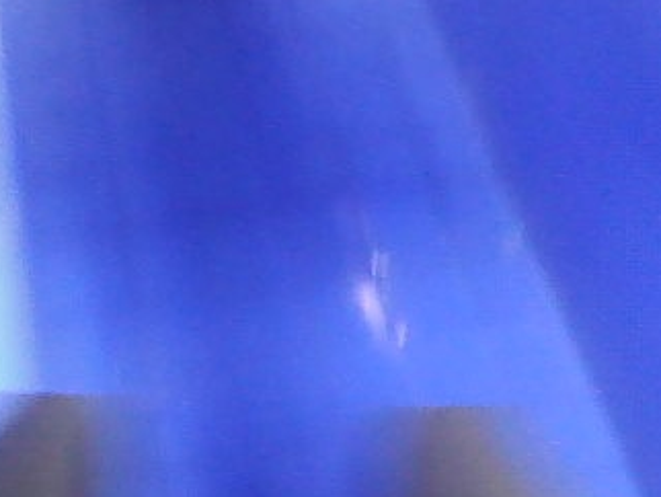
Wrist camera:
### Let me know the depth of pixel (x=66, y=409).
10.9 cm

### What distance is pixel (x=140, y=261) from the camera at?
37.4 cm

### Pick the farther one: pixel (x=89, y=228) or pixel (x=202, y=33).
pixel (x=202, y=33)

